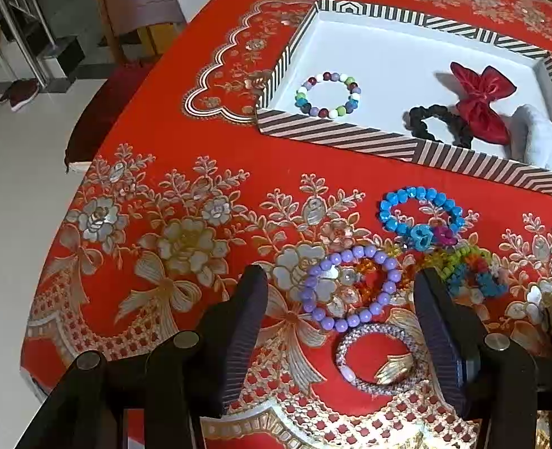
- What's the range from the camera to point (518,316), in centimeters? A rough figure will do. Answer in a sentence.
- That's 22 cm.
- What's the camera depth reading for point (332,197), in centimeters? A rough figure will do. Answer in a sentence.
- It's 29 cm away.
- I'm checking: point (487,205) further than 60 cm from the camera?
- no
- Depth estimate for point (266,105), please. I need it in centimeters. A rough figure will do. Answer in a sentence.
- I'd say 32 cm.
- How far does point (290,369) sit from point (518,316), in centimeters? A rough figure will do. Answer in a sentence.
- I get 18 cm.
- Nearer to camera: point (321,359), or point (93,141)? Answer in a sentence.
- The nearer one is point (321,359).
